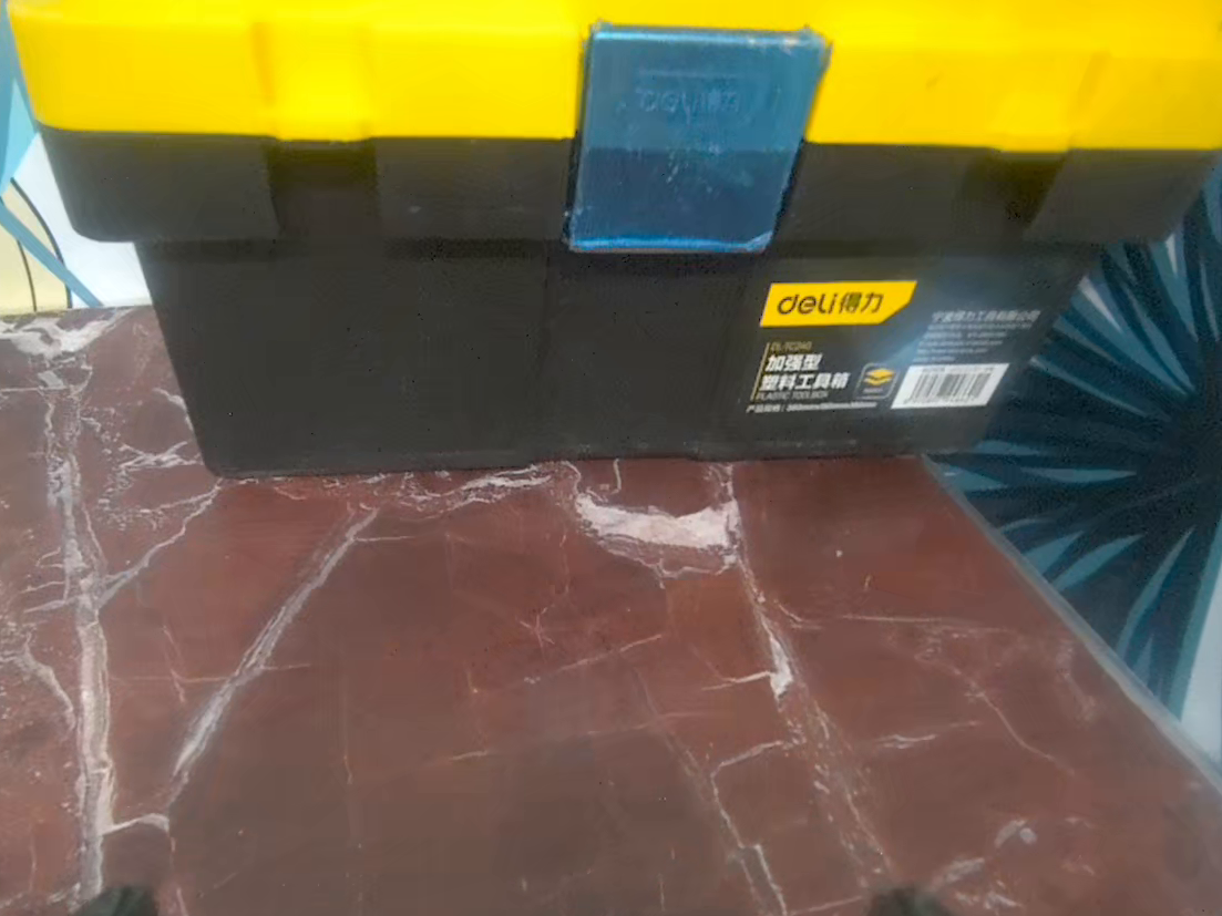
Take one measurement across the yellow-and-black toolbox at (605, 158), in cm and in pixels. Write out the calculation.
Physical size ≈ 34.2 cm
Edge pixels: (51, 158), (1214, 158)
Apparent size = 1214 − 51 = 1163 px
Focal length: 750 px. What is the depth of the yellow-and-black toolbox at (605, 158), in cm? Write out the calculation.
Depth = focal length × physical size ÷ apparent size = 750 × 34.2 ÷ 1163 = 22.1 cm
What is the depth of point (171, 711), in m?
0.228
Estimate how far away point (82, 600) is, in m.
0.255
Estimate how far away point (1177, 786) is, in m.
0.227
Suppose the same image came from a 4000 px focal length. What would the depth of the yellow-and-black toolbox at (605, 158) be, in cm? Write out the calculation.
Depth = focal length × physical size ÷ apparent size = 4000 × 34.2 ÷ 1163 = 117.6 cm
